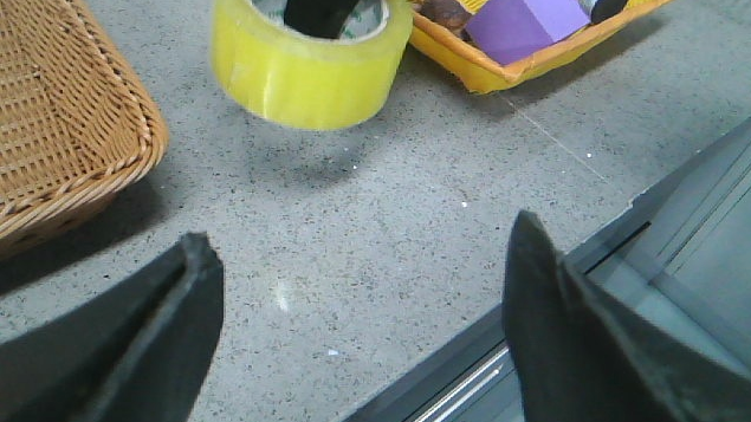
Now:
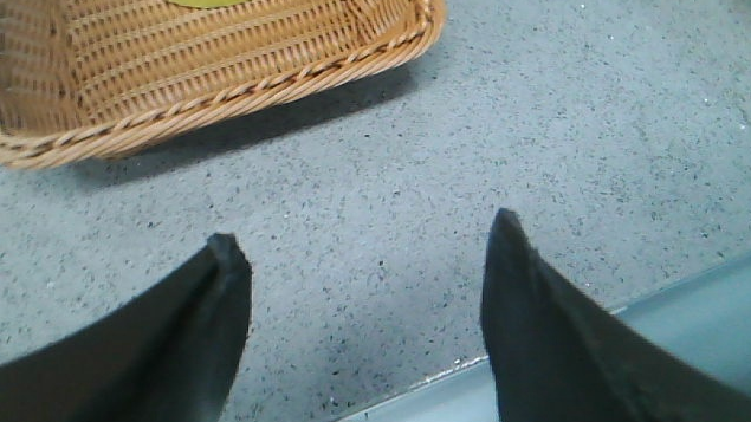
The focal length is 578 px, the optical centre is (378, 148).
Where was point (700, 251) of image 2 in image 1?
[447, 319]
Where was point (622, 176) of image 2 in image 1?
[369, 265]
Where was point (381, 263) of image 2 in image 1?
hidden
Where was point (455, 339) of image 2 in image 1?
out of view
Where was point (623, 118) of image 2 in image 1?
[365, 214]
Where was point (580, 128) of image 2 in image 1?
[326, 229]
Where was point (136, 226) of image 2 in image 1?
out of view
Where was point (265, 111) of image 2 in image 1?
out of view
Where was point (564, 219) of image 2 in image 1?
[319, 316]
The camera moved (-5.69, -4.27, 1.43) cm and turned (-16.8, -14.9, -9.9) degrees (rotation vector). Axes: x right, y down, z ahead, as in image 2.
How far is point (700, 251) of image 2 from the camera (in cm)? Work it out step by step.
Same point in image 1: (447, 319)
Lens distortion: small
Without the rotation = (447, 319) rotated by (16.8, 14.9, 9.9) degrees = (584, 172)
Disparity in x = 584 − 700 = -116 px
Pixels from centre = 584 − 378 = 206 px
Depth = (focal length × move right − pixels from centre × move ahead) ÷ disparity = (578 × (-5.69) − 206 × 1.43) ÷ (-116) = (-3288.82 − 294.58) ÷ (-116) = -3583.4 ÷ (-116) = 30.9 cm
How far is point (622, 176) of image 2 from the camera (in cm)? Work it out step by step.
Same point in image 1: (369, 265)
Lens distortion: small
Without the rotation = (369, 265) rotated by (16.8, 14.9, 9.9) degrees = (516, 104)
Disparity in x = 516 − 622 = -106 px
Pixels from centre = 516 − 378 = 138 px
Depth = (focal length × move right − pixels from centre × move ahead) ÷ disparity = (578 × (-5.69) − 138 × 1.43) ÷ (-106) = (-3288.82 − 197.34) ÷ (-106) = -3486.16 ÷ (-106) = 32.9 cm
